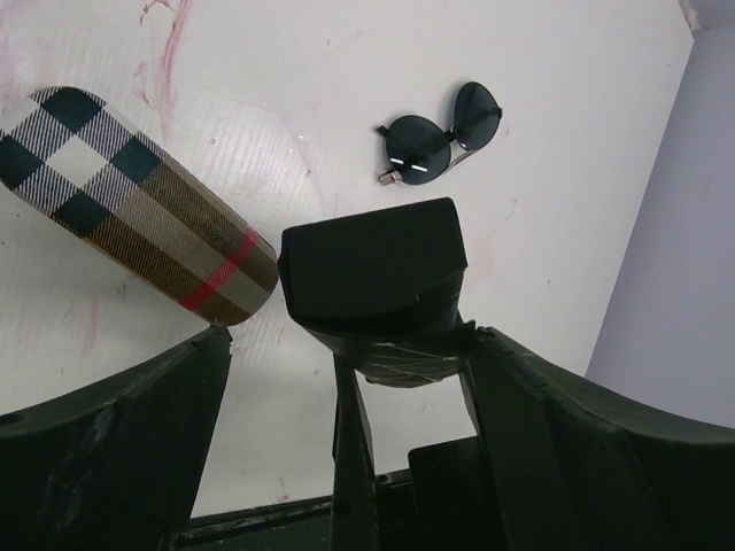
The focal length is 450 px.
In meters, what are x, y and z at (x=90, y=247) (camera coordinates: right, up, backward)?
(-0.155, 0.019, -0.246)

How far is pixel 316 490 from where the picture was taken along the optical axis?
39.9cm

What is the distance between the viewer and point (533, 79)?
464 millimetres

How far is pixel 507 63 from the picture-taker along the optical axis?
0.432 meters

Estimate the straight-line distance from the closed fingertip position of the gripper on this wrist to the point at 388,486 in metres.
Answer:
0.118

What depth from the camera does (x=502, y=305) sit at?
1.712ft

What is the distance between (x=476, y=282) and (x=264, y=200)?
260 mm

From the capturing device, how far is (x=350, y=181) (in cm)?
34.7

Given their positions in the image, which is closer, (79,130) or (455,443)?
(79,130)

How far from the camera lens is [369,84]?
338mm

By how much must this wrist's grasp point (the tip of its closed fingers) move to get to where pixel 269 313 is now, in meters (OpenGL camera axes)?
(-0.067, -0.005, -0.179)

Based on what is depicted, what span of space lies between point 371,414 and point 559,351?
354 millimetres

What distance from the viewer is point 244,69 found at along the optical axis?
277 millimetres

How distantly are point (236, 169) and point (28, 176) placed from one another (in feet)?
0.376

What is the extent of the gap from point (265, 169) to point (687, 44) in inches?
29.46

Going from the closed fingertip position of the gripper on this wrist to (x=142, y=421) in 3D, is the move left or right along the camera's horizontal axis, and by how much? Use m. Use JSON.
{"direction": "left", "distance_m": 0.041}

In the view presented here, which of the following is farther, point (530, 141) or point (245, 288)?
point (530, 141)

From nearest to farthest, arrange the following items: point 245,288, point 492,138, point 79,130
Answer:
point 79,130
point 245,288
point 492,138

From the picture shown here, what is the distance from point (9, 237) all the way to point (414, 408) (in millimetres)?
362

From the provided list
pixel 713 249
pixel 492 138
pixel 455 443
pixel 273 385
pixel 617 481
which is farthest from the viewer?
pixel 713 249

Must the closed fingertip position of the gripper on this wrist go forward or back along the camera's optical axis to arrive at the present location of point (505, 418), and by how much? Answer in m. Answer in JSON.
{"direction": "back", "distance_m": 0.036}

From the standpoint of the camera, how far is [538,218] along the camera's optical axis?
530 millimetres

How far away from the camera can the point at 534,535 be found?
0.311ft

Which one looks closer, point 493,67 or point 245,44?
point 245,44

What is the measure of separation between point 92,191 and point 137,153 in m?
0.028

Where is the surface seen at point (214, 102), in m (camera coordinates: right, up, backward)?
(-0.094, 0.108, -0.270)

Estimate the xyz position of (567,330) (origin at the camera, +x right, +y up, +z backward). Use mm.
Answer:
(285, -71, -647)
